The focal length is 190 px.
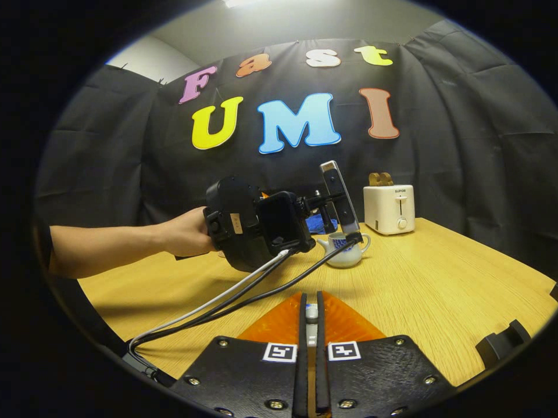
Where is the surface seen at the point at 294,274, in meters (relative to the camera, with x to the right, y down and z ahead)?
(0.027, 0.146, 0.345)

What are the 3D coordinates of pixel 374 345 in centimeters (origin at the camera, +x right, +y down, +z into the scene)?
(3.9, 7.1, 5.4)

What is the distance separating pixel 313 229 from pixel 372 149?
44.7cm

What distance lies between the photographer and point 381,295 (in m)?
0.212

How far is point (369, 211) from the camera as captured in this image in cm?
57.9

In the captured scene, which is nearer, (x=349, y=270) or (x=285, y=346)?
(x=285, y=346)

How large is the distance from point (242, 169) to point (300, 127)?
1.068 feet

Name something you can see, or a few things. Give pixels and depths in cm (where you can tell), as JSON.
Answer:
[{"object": "toaster", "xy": [389, 209], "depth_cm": 45.7}, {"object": "teapot", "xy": [346, 255]}]

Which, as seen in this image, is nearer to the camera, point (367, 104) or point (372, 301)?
point (372, 301)

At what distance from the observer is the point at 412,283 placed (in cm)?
21.6

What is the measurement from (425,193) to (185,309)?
89.5cm

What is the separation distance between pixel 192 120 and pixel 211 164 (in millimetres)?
348

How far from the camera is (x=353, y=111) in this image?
2.157 ft

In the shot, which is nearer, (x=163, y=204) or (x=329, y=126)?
(x=329, y=126)

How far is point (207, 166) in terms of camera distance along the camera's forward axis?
834 millimetres

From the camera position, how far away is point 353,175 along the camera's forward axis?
0.688 m

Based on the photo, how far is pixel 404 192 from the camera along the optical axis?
0.437m

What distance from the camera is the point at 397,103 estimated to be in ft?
1.966
